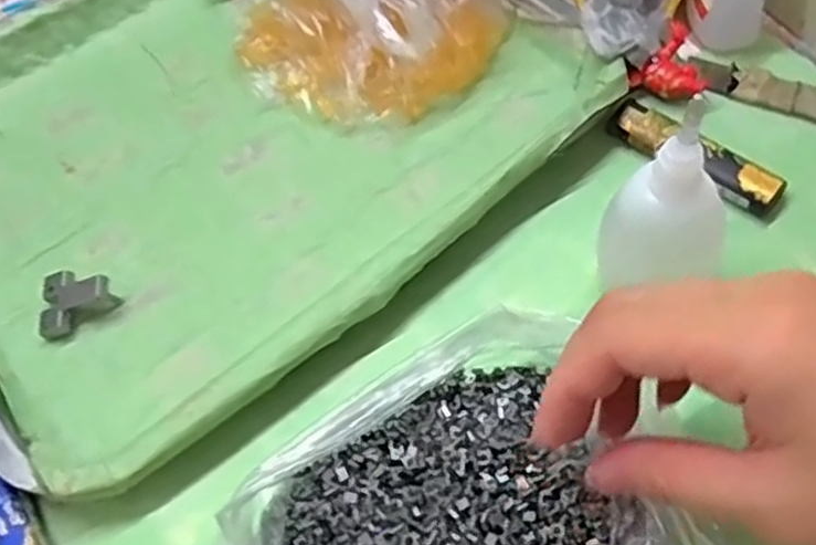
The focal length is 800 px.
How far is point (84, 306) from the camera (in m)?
0.315
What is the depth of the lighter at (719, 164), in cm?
34.8
